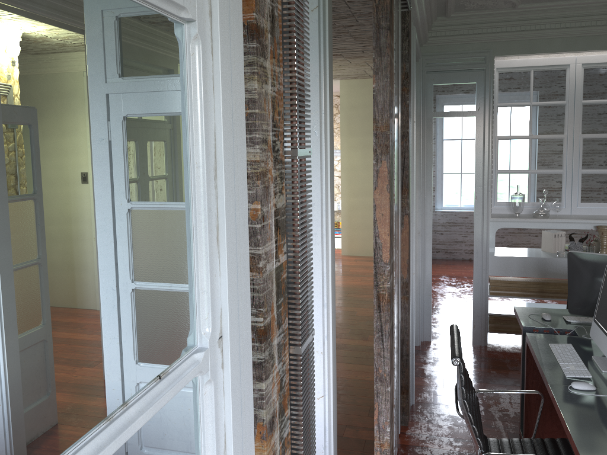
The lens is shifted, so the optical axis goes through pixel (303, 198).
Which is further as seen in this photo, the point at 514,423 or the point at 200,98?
the point at 514,423

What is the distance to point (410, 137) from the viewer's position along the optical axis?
11.5 feet

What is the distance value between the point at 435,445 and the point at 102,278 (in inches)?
130

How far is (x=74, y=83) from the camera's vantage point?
0.49 metres

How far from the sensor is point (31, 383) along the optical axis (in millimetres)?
441

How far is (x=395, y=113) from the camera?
2870 millimetres

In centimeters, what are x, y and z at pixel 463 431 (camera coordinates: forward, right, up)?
(346, 106, -154)

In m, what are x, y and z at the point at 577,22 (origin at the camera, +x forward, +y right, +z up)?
(4.41, 2.30, 1.48)

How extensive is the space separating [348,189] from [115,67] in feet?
27.7

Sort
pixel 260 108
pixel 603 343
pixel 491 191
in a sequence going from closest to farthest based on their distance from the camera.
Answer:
1. pixel 260 108
2. pixel 603 343
3. pixel 491 191

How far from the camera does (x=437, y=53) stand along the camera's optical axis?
4.77 metres

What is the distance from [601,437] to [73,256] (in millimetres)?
2272

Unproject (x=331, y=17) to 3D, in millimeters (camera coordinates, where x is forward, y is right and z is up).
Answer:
(2484, 130, 856)

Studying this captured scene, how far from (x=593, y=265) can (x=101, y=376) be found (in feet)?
10.8

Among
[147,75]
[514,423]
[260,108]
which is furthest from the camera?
[514,423]

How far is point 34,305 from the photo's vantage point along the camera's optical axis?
44 cm

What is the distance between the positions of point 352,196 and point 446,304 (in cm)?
312

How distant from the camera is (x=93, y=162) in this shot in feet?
1.70

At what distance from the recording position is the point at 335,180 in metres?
11.1

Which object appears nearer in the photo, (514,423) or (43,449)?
(43,449)

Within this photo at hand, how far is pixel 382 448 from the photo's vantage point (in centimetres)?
225

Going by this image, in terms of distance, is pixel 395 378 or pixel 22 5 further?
pixel 395 378

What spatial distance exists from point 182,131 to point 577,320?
3.40 metres
